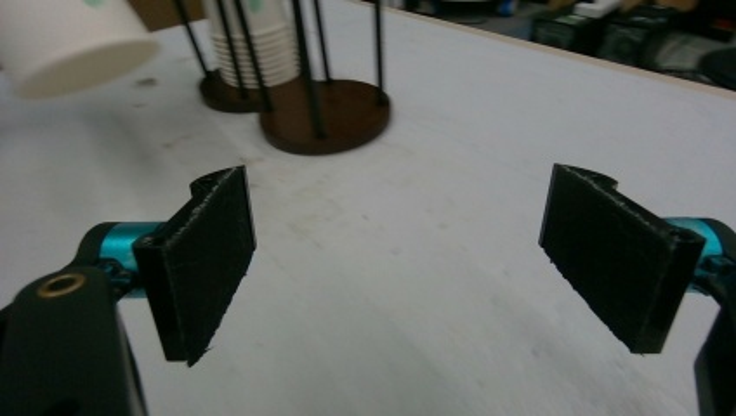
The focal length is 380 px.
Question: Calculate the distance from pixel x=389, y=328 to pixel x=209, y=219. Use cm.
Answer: 11.1

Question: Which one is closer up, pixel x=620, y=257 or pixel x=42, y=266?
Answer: pixel x=620, y=257

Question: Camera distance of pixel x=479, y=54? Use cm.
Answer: 39.7

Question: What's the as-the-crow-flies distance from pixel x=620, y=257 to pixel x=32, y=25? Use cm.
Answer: 24.9

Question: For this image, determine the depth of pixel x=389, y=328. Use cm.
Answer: 16.8

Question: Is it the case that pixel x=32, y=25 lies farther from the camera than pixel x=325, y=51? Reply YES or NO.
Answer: NO

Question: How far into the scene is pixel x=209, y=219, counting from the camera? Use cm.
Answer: 8.0

